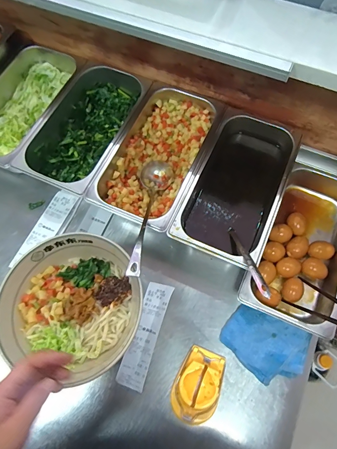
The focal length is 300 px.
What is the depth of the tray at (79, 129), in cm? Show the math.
Edges: (117, 70), (45, 181)
Physical size ≈ 30.0 cm
Size in pixels = √((117 - 45)² + (181 - 70)²) = 132 px
Distance from the camera = focal length × physical size / size in pixels = 300 × 30.0 / 132 = 68.2 cm
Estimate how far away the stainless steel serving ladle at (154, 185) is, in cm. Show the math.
Edges: (164, 162), (125, 276)
Physical size ≈ 23.4 cm
Size in pixels = √((164 - 125)² + (276 - 162)²) = 120 px
Distance from the camera = focal length × physical size / size in pixels = 300 × 23.4 / 120 = 58.5 cm
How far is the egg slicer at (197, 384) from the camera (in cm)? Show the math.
Edges: (214, 353), (183, 421)
Physical size ≈ 13.0 cm
Size in pixels = √((214 - 183)² + (421 - 353)²) = 75 px
Distance from the camera = focal length × physical size / size in pixels = 300 × 13.0 / 75 = 52.0 cm
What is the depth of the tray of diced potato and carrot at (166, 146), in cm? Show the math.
Edges: (186, 92), (123, 216)
Physical size ≈ 30.4 cm
Size in pixels = √((186 - 123)² + (216 - 92)²) = 139 px
Distance from the camera = focal length × physical size / size in pixels = 300 × 30.4 / 139 = 65.6 cm
